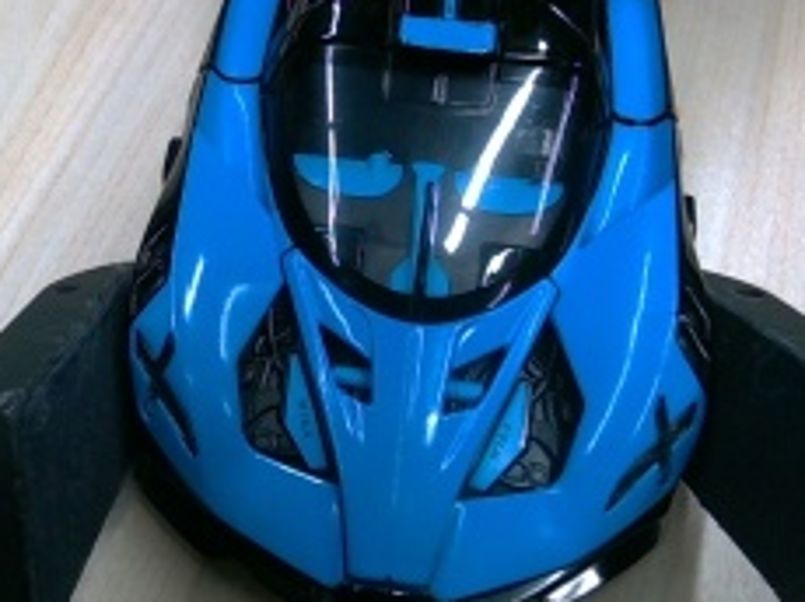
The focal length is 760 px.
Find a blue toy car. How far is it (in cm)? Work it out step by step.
Position in the image: (418, 323)
Edge pixels: (145, 239), (687, 239)
Span in the image = 687 - 145 = 542 px
True span ≈ 5.9 cm
Distance = focal length · true span / span in the image = 760 · 5.9 / 542 = 8.3 cm
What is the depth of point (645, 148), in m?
0.08
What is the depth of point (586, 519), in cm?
7.2
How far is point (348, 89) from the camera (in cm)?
8.7
